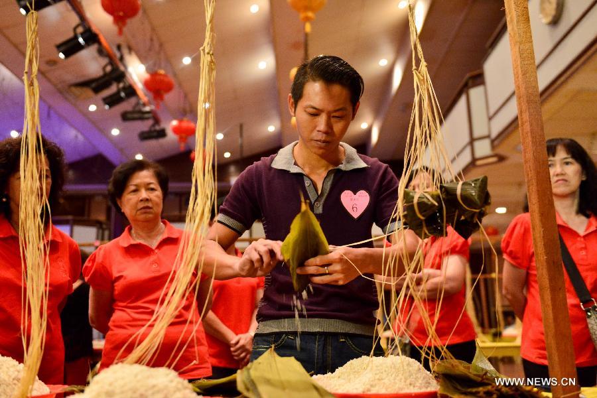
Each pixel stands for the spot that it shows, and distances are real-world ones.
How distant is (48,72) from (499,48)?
5829 millimetres

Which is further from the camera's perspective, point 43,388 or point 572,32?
point 572,32

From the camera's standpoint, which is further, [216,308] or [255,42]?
[255,42]

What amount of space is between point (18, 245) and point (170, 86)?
4410 millimetres

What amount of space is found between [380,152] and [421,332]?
10115mm

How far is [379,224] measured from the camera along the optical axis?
4.13ft

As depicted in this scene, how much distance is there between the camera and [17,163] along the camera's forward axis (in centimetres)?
157

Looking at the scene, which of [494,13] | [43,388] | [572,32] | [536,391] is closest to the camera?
[536,391]

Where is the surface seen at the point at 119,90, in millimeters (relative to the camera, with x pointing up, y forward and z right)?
(1455, 6918, -2408)

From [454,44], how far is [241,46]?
3.14m

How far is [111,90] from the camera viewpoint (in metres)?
8.14

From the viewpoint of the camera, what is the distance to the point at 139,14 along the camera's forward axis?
6.26m

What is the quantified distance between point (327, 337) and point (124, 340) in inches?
33.3

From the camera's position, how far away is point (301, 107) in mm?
1206

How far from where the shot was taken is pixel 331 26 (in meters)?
7.36

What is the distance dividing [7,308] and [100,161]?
1142 centimetres

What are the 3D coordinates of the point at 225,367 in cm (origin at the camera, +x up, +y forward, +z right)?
(-71, 217, -31)

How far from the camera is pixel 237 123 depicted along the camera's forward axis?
422 inches

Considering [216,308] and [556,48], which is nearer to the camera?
[216,308]

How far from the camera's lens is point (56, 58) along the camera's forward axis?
661 cm

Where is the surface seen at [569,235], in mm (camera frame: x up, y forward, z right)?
(-135, 1897, 997)

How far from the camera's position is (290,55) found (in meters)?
7.93

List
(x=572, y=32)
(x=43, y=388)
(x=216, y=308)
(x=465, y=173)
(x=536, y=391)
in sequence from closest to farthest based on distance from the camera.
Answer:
1. (x=536, y=391)
2. (x=43, y=388)
3. (x=216, y=308)
4. (x=572, y=32)
5. (x=465, y=173)
